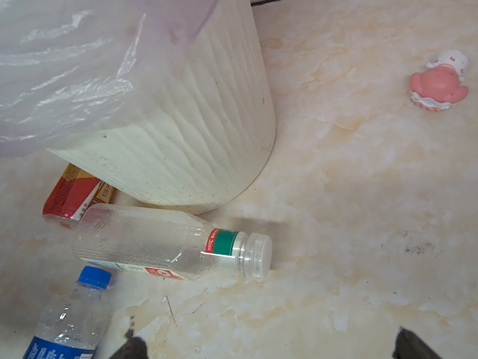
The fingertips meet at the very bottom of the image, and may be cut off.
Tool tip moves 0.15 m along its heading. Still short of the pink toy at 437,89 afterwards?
yes
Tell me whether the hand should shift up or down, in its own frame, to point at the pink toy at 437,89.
up
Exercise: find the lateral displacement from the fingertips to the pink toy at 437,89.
right: 7.2 in
